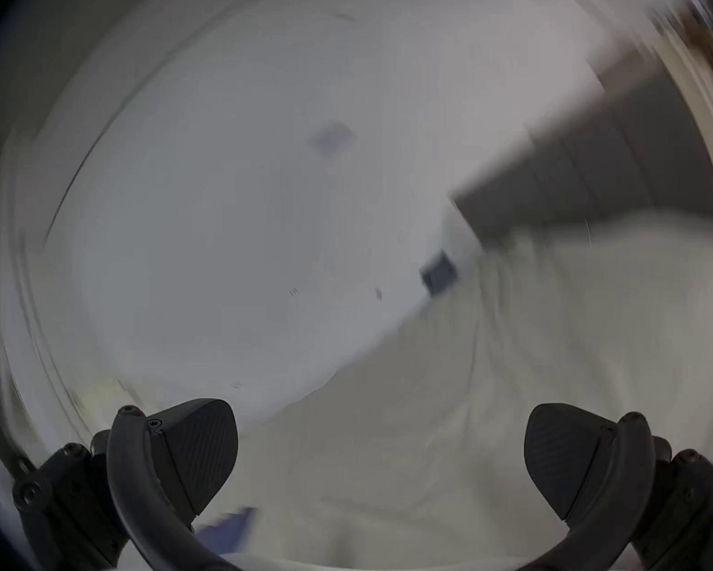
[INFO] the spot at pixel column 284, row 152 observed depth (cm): 128.9
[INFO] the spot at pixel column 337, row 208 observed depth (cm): 130.4
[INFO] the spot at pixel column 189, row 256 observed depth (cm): 134.8
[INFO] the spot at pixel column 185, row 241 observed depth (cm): 134.4
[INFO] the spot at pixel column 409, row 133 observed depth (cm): 126.0
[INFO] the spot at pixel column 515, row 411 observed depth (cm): 37.3
